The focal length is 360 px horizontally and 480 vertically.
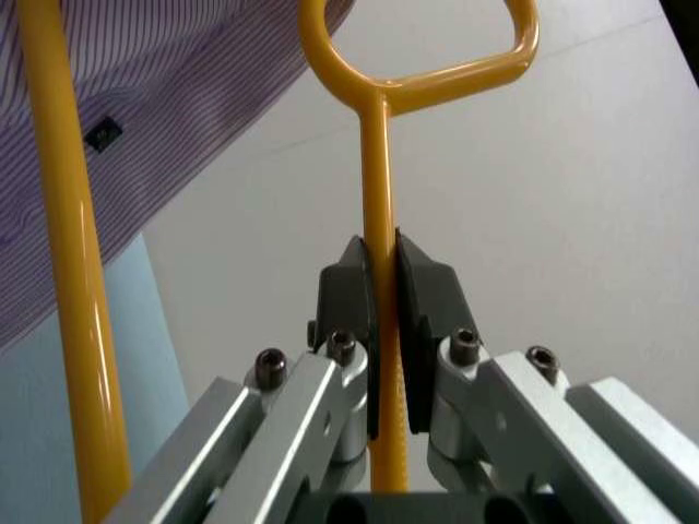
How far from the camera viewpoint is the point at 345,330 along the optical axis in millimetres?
94

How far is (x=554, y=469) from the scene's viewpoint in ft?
0.199

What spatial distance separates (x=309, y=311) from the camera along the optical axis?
0.503 m

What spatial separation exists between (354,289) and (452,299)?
0.029 meters

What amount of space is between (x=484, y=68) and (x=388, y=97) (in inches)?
1.83

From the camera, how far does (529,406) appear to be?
0.218 feet

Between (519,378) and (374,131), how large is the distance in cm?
8.4

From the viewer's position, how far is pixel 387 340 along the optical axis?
12.0 cm

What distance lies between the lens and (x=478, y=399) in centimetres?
8.1

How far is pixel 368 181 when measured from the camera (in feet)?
0.424

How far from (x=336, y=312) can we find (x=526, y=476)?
2.10 inches

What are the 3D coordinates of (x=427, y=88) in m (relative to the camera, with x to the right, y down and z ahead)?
(0.032, -0.052, 0.140)

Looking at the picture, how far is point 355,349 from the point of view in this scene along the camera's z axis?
0.297ft

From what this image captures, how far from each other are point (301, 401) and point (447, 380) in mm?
37

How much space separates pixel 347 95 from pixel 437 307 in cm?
7.1

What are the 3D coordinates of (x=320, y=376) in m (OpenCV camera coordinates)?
(-0.006, 0.018, 0.078)

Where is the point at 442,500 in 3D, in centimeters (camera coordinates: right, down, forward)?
(1.6, 2.9, 5.8)

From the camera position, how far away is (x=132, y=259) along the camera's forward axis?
1.465 ft
